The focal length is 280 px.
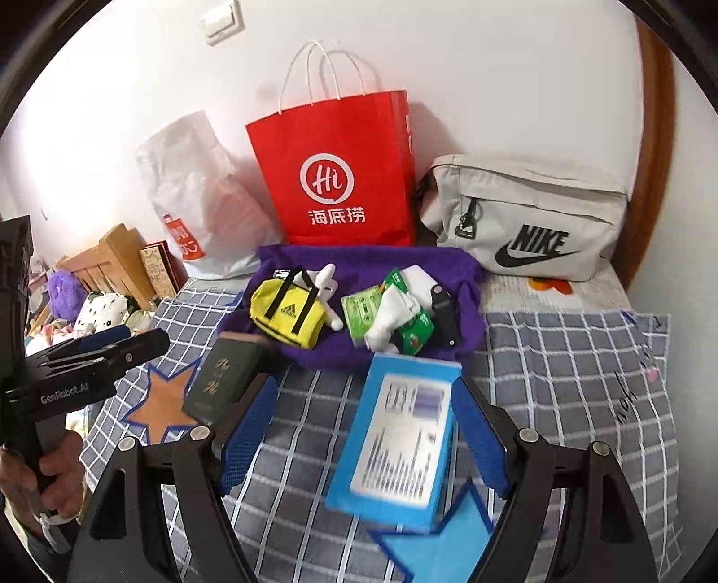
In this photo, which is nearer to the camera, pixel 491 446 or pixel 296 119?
pixel 491 446

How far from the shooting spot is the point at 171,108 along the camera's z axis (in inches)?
15.73

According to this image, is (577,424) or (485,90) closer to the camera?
(577,424)

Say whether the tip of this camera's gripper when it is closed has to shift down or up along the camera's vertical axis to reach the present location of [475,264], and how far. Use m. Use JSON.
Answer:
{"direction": "up", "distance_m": 0.094}

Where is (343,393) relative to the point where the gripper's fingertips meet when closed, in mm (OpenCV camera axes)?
(-25, 66, 183)

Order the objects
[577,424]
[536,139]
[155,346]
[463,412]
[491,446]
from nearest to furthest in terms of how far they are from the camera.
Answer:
1. [491,446]
2. [463,412]
3. [155,346]
4. [577,424]
5. [536,139]

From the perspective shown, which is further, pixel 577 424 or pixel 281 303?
pixel 281 303

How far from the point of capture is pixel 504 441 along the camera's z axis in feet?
0.226

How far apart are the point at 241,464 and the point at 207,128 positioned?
0.473 meters

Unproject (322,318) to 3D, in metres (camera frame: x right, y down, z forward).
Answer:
(-0.054, 0.017, 0.358)

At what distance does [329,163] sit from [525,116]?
1.131 ft

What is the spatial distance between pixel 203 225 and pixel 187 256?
0.104m

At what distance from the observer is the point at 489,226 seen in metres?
0.360

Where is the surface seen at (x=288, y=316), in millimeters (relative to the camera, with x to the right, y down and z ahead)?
(-104, 15, 370)

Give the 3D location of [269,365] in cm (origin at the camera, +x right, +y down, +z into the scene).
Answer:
(-11.6, 7.4, 31.9)

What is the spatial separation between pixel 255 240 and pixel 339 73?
0.339 metres

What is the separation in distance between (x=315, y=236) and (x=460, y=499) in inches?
17.43

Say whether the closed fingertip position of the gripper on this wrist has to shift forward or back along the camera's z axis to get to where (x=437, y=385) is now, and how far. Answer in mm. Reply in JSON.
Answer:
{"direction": "forward", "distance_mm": 110}

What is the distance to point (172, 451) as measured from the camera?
0.204 feet

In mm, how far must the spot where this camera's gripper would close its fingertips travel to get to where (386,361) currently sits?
141

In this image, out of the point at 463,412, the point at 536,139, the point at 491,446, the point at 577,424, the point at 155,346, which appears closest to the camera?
the point at 491,446

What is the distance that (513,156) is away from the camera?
36.3 centimetres

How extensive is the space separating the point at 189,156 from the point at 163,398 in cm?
37.8

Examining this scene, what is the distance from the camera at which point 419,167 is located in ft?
1.461

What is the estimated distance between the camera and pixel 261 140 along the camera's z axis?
0.350 meters

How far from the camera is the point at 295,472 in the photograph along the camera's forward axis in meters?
0.251

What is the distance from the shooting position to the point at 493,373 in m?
0.294
